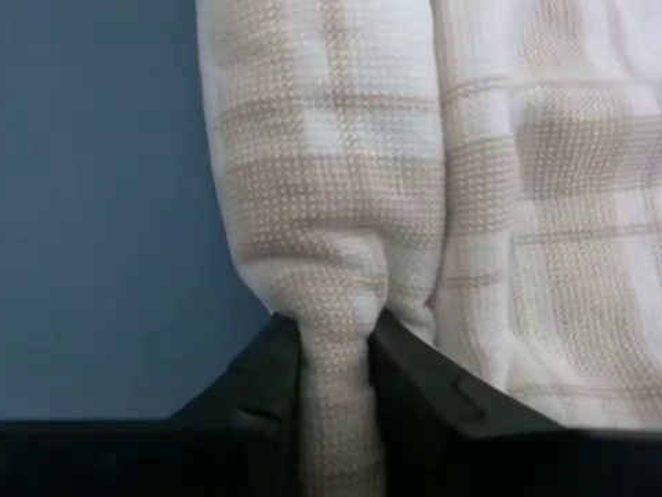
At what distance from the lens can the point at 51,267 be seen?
10.1 cm

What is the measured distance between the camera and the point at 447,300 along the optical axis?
3.98 inches

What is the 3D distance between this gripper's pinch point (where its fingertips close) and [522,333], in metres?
0.044

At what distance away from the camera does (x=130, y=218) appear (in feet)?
0.337

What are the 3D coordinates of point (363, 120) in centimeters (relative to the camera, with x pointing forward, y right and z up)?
(9.1, 0.6, 2.6)

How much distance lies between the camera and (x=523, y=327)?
11.0cm

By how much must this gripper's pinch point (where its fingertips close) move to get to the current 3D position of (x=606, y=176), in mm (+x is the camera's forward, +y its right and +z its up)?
(5, 65, 37)

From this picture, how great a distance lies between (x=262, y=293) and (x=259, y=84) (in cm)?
4.2

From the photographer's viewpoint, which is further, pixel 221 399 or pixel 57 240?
pixel 57 240

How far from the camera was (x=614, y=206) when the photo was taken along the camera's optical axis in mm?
115

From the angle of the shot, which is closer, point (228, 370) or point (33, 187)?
point (228, 370)

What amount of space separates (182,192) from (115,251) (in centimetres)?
2.1

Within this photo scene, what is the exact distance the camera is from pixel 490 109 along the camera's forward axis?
10.1 centimetres

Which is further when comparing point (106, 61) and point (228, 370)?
point (106, 61)

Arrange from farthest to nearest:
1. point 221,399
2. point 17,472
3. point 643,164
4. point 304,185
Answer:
1. point 643,164
2. point 304,185
3. point 221,399
4. point 17,472

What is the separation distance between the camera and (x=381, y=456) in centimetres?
8.5

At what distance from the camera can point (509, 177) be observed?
0.102 meters

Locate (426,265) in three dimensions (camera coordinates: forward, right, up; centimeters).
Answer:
(9.8, 2.0, -0.4)

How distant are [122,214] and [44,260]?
22 mm

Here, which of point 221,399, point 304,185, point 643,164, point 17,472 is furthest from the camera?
point 643,164

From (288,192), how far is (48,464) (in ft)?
0.205

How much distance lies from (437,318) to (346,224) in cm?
3.1

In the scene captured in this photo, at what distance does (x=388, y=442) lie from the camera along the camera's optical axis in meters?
0.086

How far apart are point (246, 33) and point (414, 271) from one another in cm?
6.0

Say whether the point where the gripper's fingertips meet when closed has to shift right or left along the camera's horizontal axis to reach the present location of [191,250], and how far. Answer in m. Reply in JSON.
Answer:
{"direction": "left", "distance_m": 0.034}

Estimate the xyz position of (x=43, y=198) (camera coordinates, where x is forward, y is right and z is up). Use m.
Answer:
(0.102, -0.070, 0.012)
